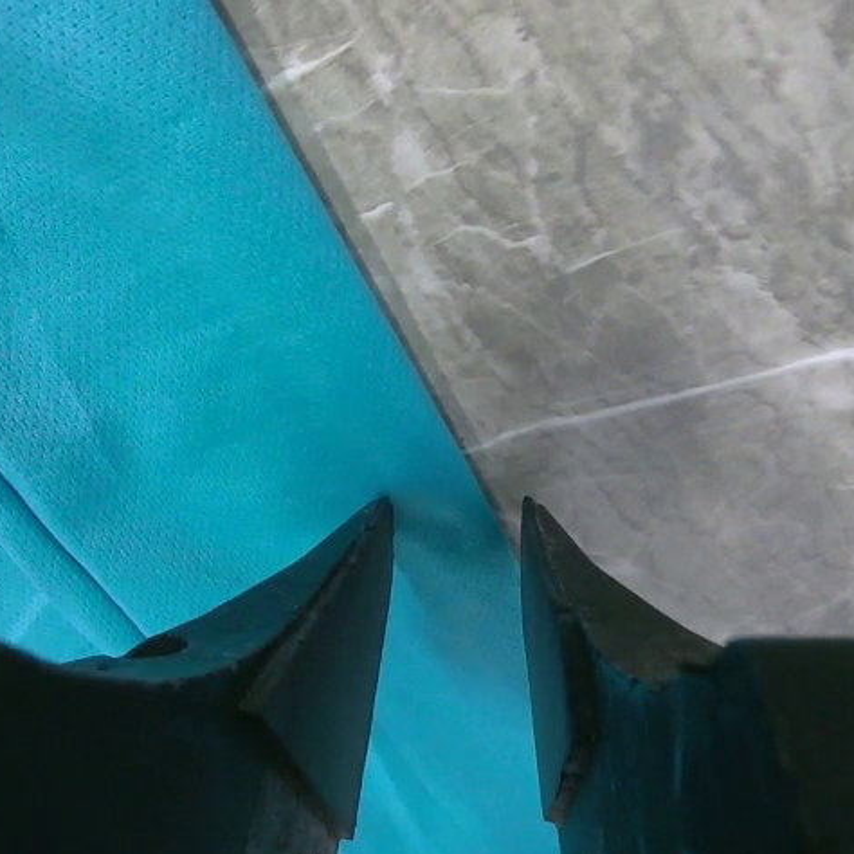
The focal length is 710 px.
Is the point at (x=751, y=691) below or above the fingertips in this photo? below
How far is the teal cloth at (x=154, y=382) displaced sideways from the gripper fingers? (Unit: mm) 56 to the left
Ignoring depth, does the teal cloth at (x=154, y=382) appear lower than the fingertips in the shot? no
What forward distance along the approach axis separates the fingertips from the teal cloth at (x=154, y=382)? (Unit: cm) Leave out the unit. 1.0
